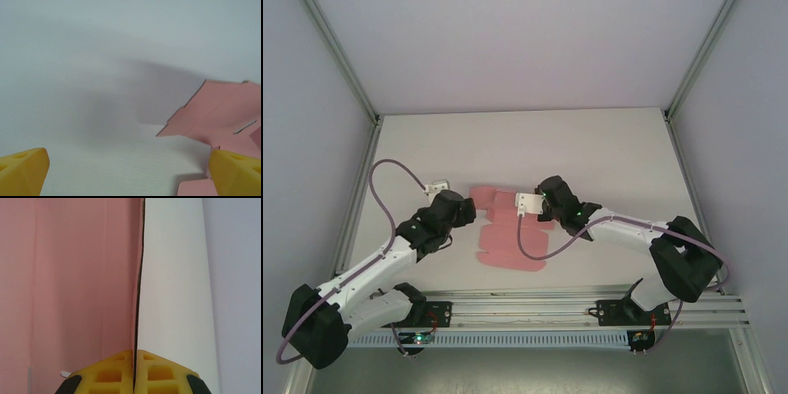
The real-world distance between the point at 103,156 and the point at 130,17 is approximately 23.8 cm.
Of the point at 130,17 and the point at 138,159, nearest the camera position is the point at 138,159.
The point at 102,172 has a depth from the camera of 19.6 cm.
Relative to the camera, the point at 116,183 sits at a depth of 19.4 cm.
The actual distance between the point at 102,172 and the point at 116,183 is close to 2.1 cm.
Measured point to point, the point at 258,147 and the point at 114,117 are 20.9 cm apart.
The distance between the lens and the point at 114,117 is 22.1 cm.
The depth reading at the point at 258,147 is 22.5 cm.
